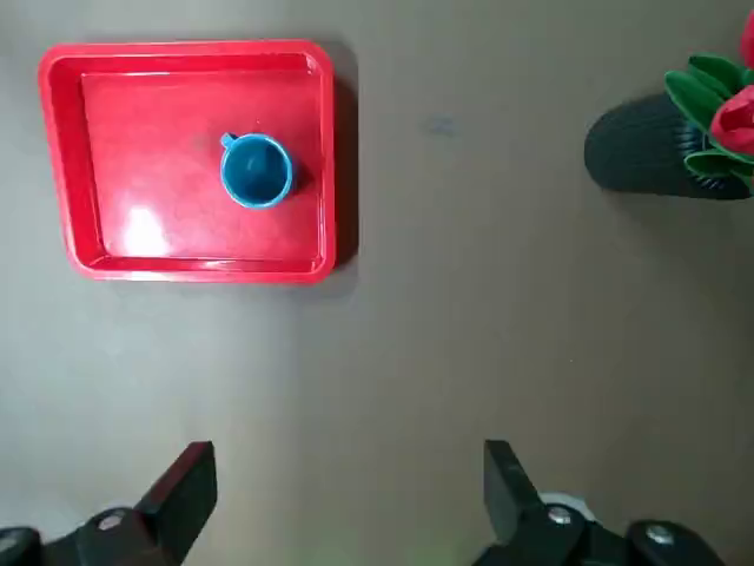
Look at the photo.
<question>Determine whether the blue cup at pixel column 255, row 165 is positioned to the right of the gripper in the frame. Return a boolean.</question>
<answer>false</answer>
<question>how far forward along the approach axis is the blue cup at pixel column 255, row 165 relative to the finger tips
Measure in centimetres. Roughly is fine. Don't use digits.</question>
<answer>thirty-nine centimetres</answer>
